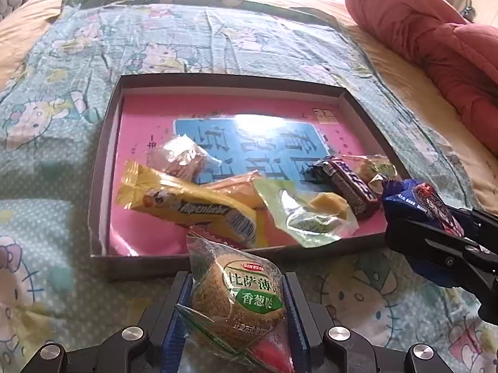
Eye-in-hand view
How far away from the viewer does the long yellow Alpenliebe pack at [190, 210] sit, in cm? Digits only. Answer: 18.3
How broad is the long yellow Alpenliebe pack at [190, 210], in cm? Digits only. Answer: 3.0
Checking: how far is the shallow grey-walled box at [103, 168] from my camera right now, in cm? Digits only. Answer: 21.3
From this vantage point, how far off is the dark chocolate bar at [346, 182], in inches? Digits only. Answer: 10.0
